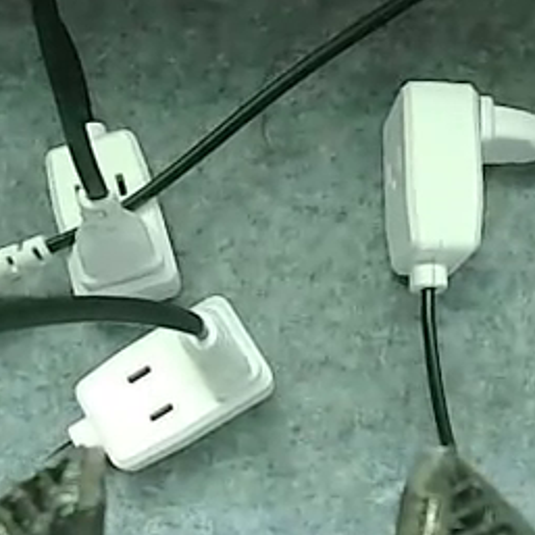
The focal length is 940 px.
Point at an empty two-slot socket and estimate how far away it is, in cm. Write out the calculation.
Pixel: (169, 384)
Edge pixels: (133, 341), (193, 441)
Span in pixels = √((193 − 133)² + (441 − 341)²) = 117 px
Actual span ≈ 3.1 cm
Depth = focal length × actual span ÷ span in pixels = 940 × 3.1 ÷ 117 = 24.9 cm
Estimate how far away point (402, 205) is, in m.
0.251
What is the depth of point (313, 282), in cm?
27.2
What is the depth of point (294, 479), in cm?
25.9
